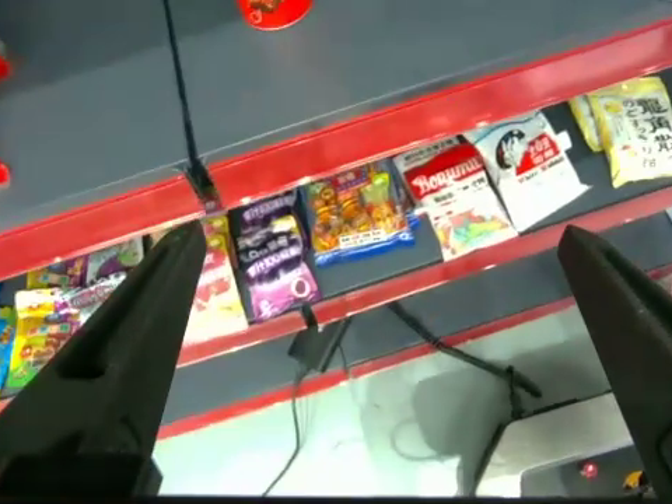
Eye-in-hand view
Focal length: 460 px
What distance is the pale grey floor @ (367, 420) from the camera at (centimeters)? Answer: Approximately 115.4 cm.
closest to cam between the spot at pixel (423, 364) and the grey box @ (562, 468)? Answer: The grey box @ (562, 468).
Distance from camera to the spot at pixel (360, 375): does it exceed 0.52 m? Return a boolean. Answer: True
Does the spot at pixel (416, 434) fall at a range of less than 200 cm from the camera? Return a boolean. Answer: True
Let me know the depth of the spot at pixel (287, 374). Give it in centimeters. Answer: Approximately 109.1 cm.
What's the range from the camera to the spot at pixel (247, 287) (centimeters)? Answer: Approximately 76.0 cm.
